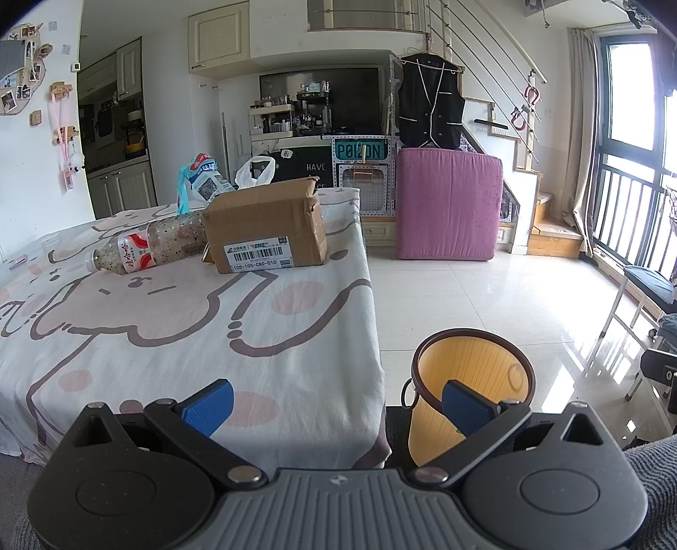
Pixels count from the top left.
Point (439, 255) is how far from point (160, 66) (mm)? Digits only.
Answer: 2602
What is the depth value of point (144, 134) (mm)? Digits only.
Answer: 1958
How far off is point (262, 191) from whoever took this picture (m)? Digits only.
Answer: 0.341
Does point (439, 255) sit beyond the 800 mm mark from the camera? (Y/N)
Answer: Y
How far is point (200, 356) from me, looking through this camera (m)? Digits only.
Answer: 0.233
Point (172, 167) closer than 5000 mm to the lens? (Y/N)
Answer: Y
